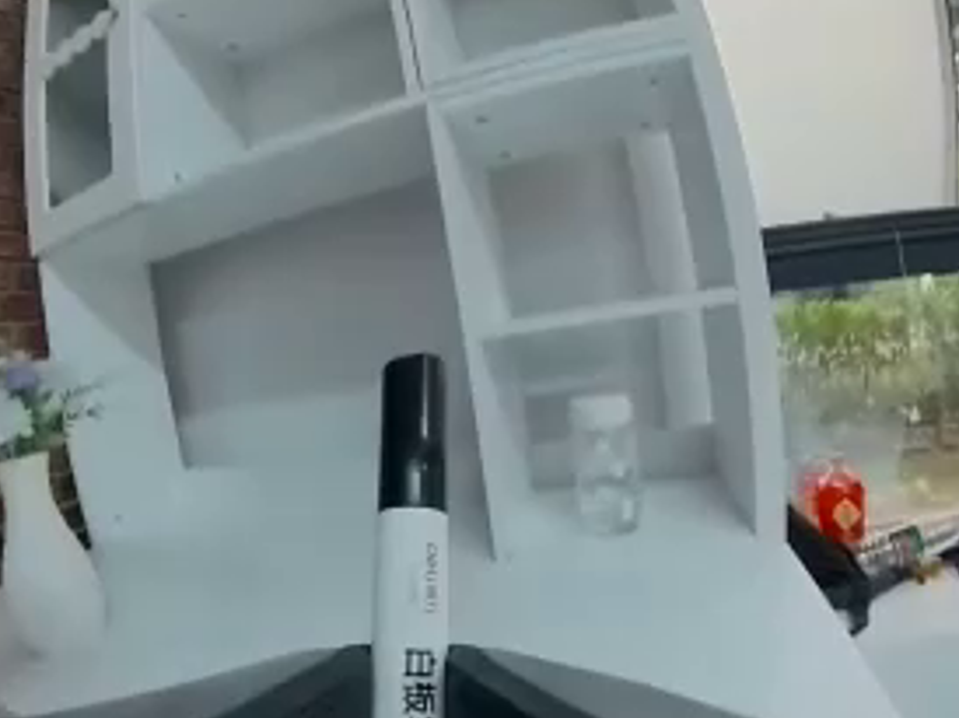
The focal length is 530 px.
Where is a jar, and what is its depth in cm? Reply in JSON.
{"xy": [603, 425], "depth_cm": 51.9}
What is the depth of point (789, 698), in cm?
25.5
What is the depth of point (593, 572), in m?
0.481
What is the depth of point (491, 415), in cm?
53.7
